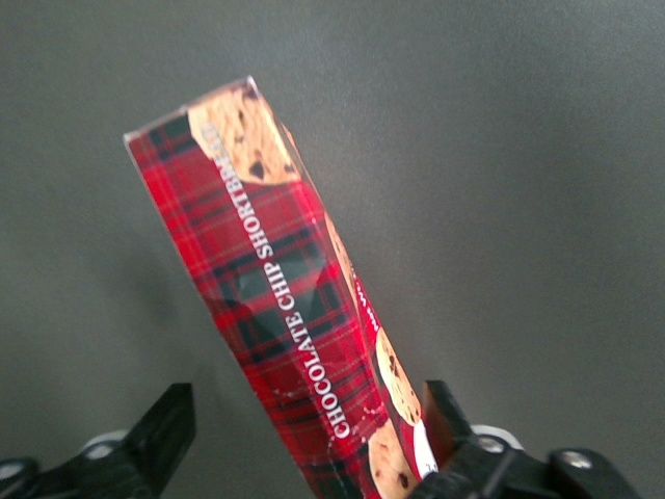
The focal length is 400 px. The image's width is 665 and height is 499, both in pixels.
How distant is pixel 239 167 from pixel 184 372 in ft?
0.339

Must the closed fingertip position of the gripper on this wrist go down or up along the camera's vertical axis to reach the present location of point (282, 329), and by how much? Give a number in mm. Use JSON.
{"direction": "up", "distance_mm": 32}

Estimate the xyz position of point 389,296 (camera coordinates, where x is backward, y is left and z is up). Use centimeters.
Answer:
(-17.0, -2.3, -1.8)

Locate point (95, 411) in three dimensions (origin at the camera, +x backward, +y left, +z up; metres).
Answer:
(-0.169, 0.102, -0.066)

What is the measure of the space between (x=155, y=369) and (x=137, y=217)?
0.210ft

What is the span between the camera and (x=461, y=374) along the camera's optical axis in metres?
0.174

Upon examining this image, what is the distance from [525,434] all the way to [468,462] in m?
0.100

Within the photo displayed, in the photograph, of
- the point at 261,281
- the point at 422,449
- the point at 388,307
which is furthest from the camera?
the point at 388,307

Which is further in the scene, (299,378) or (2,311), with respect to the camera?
(2,311)

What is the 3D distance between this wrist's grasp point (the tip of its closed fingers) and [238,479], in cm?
5.5

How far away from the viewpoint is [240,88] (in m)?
0.107

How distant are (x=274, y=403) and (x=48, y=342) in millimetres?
113

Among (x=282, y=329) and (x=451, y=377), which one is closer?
(x=282, y=329)

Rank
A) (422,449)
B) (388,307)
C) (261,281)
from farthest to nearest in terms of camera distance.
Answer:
(388,307) > (422,449) > (261,281)

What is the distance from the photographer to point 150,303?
16.7 cm

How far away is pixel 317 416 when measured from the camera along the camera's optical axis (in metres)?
0.116

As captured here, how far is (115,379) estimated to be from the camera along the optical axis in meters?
0.169

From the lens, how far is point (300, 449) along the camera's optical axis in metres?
0.119

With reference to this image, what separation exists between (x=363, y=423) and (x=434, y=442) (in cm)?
2.9

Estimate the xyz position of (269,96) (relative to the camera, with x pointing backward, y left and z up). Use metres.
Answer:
(-0.164, 0.027, 0.065)

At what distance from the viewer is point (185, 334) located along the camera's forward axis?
169mm

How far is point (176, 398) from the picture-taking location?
0.135 m

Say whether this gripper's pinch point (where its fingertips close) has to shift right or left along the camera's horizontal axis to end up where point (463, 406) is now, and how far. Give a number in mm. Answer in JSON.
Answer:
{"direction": "right", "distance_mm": 68}

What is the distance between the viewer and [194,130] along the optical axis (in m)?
0.106

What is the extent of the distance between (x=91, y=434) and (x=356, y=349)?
131 millimetres

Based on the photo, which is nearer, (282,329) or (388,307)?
(282,329)

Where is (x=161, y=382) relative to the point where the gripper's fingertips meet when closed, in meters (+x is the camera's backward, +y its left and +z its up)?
(-0.006, 0.061, -0.001)
